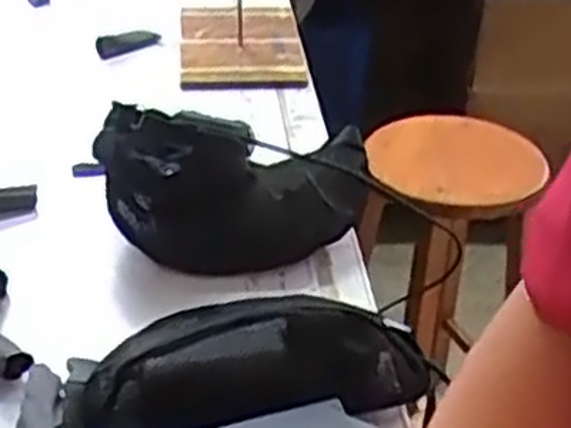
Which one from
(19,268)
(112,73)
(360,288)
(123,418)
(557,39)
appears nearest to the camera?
(123,418)

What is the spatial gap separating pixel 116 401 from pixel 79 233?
38.7cm

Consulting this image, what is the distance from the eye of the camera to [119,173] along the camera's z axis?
1.029m

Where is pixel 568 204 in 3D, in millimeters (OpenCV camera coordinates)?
(117, -4, 411)

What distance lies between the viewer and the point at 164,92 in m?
1.511

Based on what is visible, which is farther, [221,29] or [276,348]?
[221,29]

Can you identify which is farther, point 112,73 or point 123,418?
point 112,73

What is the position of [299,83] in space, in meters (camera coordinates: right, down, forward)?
(0.019, -0.188, 1.409)

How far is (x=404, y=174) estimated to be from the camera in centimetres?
153.8

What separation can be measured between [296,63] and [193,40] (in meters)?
0.190

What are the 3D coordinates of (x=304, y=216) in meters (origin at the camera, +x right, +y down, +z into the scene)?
(0.020, 0.002, 1.039)

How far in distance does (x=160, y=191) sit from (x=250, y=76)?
41.9 cm

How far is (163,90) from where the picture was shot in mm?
1509

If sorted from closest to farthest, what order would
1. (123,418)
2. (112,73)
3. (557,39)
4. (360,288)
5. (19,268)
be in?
1. (123,418)
2. (360,288)
3. (19,268)
4. (112,73)
5. (557,39)

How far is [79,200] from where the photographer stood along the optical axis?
1.153m

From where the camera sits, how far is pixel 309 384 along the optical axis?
87.1 centimetres

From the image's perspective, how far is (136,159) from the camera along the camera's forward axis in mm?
1023

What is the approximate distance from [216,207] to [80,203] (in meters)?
0.212

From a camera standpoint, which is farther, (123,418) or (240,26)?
(240,26)

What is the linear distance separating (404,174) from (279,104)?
272 mm

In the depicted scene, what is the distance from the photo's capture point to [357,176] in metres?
1.051

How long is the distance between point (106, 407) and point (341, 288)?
0.950 ft

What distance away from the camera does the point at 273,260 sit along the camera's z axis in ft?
3.377
